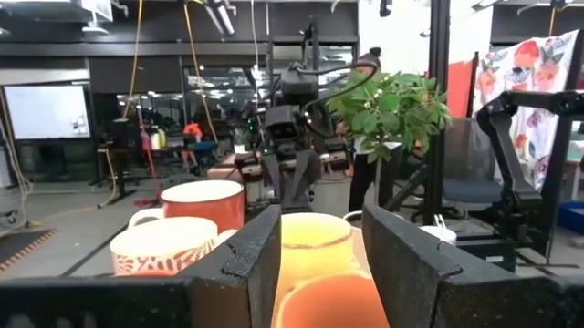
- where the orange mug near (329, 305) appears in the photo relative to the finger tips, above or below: below
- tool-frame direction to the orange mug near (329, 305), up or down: down
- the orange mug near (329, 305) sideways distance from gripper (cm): 1.2 right
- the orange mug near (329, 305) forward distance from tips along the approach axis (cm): 5.2
